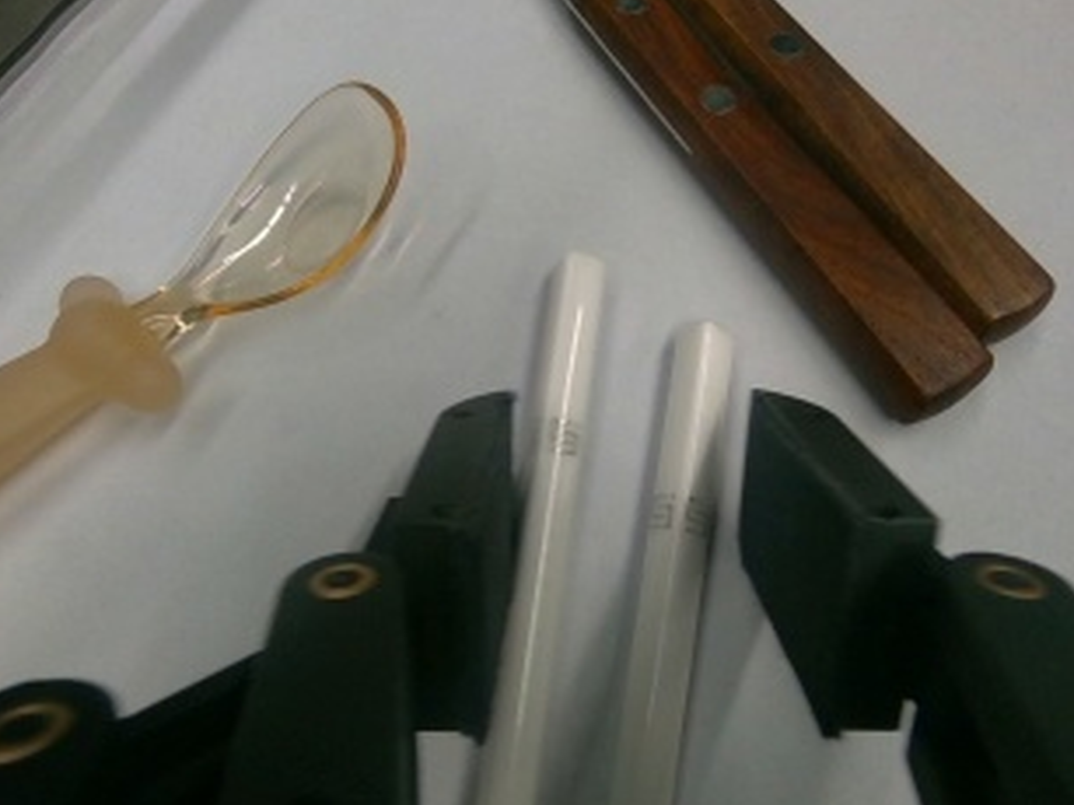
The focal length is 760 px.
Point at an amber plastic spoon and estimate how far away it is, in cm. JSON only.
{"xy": [278, 197], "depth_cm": 13.6}
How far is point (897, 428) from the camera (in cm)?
12.0
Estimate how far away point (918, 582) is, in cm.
7.0
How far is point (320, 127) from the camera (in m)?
0.14
